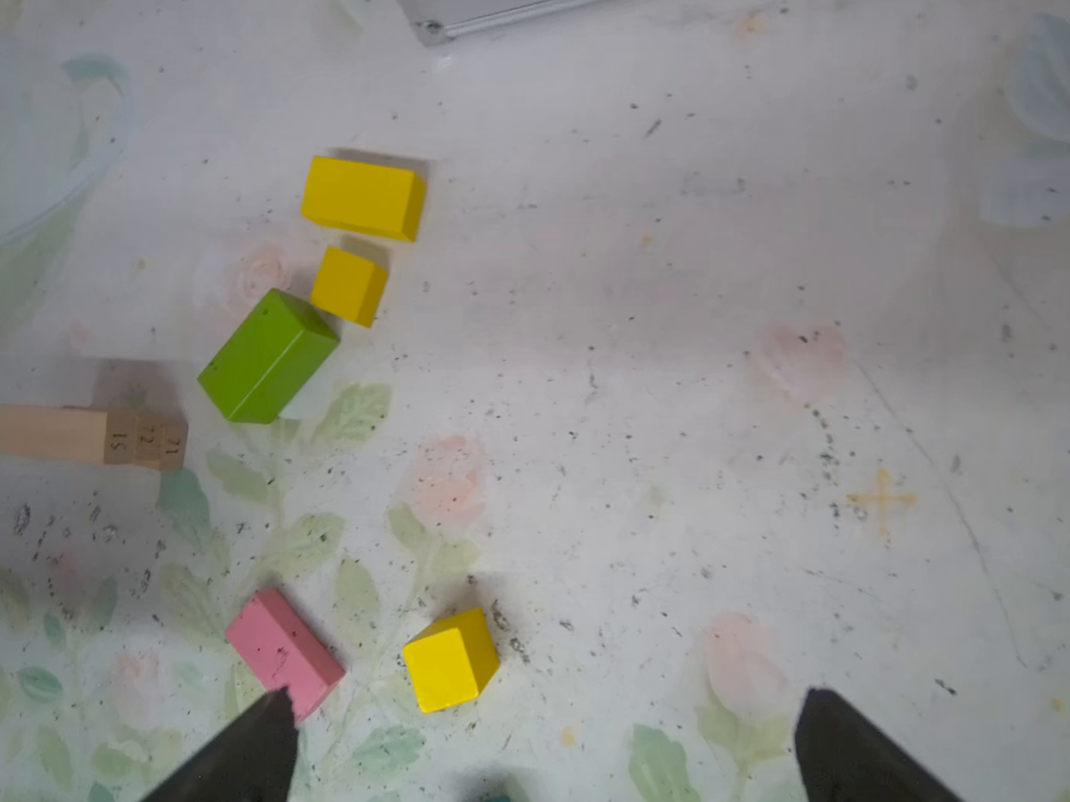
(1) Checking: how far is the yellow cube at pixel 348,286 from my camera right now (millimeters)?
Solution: It's 262 mm away.
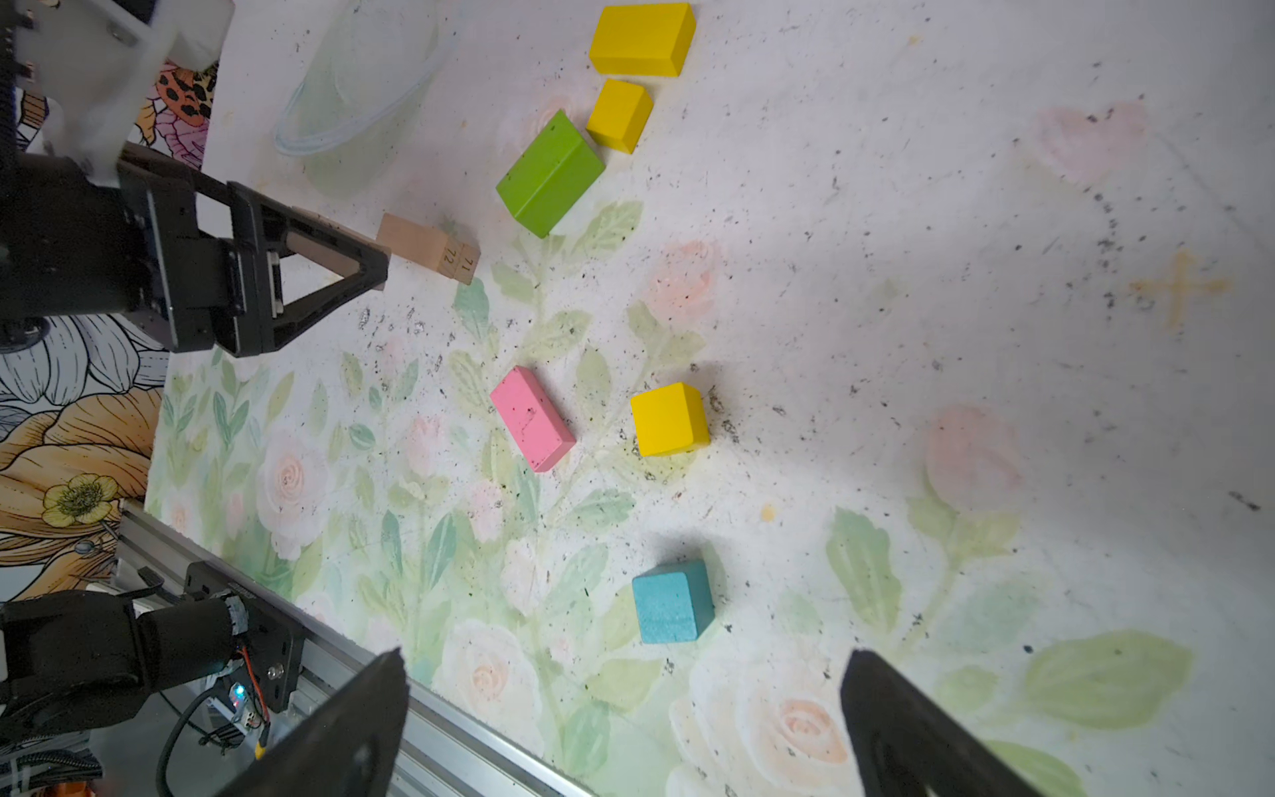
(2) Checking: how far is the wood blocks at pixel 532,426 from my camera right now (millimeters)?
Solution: It's 276 mm away.
